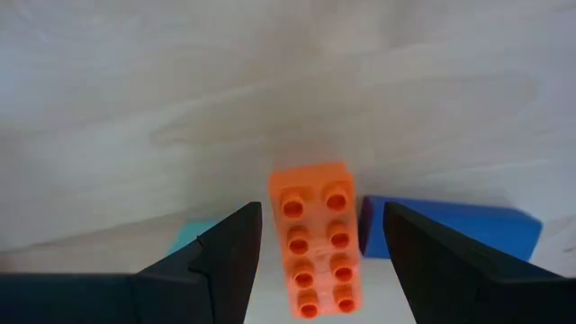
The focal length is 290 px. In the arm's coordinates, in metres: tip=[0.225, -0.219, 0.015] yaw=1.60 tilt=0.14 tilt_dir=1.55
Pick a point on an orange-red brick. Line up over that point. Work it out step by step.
Orange-red brick: pixel (317, 236)
Going straight down, the gripper lands at: (310, 199)
Offset right in the picture ≈ 0.004 m
Offset up in the picture ≈ -0.017 m
Picture right, in the arm's axes = (cos(yaw), sin(yaw)) = (cos(1.60), sin(1.60)) = (-0.029, 1.000)
Picture up, in the arm's axes = (-sin(yaw), cos(yaw)) = (-1.000, -0.029)
Move = offset right × picture right + offset up × picture up = 0.004 × (-0.029, 1.000) + (-0.017) × (-1.000, -0.029) = (0.017, 0.004) m
Goal = tip + move = (0.225, -0.219) + (0.017, 0.004) = (0.242, -0.215) m
Length of the move = √(0.017² + 0.004²) = 0.017 m
Lined up before moving (within 0.02 m)? 0.017 < 0.02, so yes
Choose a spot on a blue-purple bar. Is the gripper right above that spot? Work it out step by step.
Blue-purple bar: pixel (491, 229)
Going straight down, the gripper lands at: (310, 199)
Offset right in the picture ≈ 0.104 m
Offset up in the picture ≈ -0.032 m
Picture right, in the arm's axes = (cos(yaw), sin(yaw)) = (cos(1.60), sin(1.60)) = (-0.029, 1.000)
Picture up, in the arm's axes = (-sin(yaw), cos(yaw)) = (-1.000, -0.029)
Move = offset right × picture right + offset up × picture up = 0.104 × (-0.029, 1.000) + (-0.032) × (-1.000, -0.029) = (0.029, 0.105) m
Goal = tip + move = (0.225, -0.219) + (0.029, 0.105) = (0.254, -0.114) m
Length of the move = √(0.029² + 0.105²) = 0.109 m
Lined up (within 0.02 m)? 0.109 ≥ 0.02, so no
